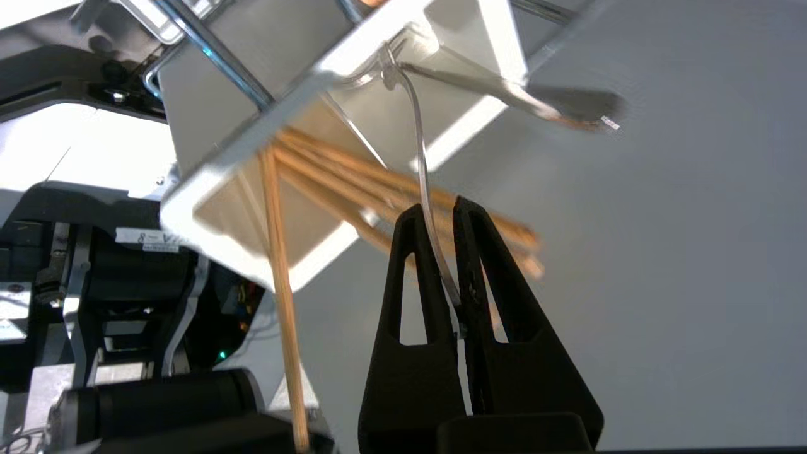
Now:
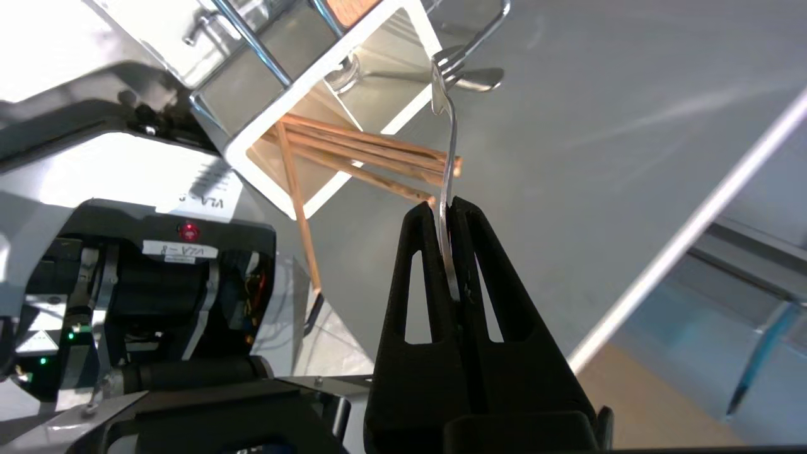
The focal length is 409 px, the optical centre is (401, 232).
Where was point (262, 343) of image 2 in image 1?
[257, 332]
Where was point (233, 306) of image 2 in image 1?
[226, 290]
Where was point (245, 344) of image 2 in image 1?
[239, 331]
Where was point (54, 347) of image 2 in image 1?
[21, 335]
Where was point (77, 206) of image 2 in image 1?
[27, 189]
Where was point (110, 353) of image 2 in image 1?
[86, 344]
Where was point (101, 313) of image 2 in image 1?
[73, 300]
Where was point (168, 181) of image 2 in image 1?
[142, 162]
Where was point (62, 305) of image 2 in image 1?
[26, 293]
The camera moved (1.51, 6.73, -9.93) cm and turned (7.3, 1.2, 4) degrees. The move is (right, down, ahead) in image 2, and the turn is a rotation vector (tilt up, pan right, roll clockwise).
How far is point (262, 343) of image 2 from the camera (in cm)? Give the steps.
Match in image 1: (257, 332)
Lens distortion: small
Without the rotation = (257, 332) rotated by (-7.3, -1.2, -4) degrees = (251, 401)
Shift in y = 401 − 343 = 58 px
Pixels from centre = 401 − 232 = 169 px
Depth = (focal length × move down − pixels from centre × move ahead) ÷ shift = (409 × 6.73 − 169 × (-9.93)) ÷ 58 = (2752.57 − (-1678.17)) ÷ 58 = 4430.74 ÷ 58 = 76.4 cm
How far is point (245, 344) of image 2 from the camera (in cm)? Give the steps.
Match in image 1: (239, 331)
Lens distortion: small
Without the rotation = (239, 331) rotated by (-7.3, -1.2, -4) degrees = (231, 402)
Shift in y = 402 − 344 = 58 px
Pixels from centre = 402 − 232 = 170 px
Depth = (focal length × move down − pixels from centre × move ahead) ÷ shift = (409 × 6.73 − 170 × (-9.93)) ÷ 58 = (2752.57 − (-1688.1)) ÷ 58 = 4440.67 ÷ 58 = 76.6 cm
